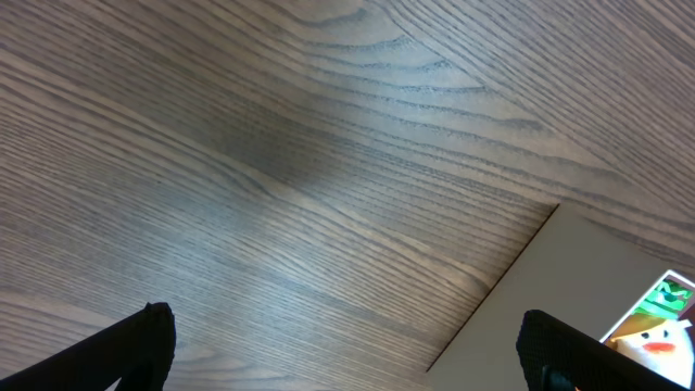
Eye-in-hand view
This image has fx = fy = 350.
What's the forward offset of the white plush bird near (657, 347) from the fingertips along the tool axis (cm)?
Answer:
approx. 12.6 cm
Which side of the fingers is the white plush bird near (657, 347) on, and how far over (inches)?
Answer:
right by 9.6 in
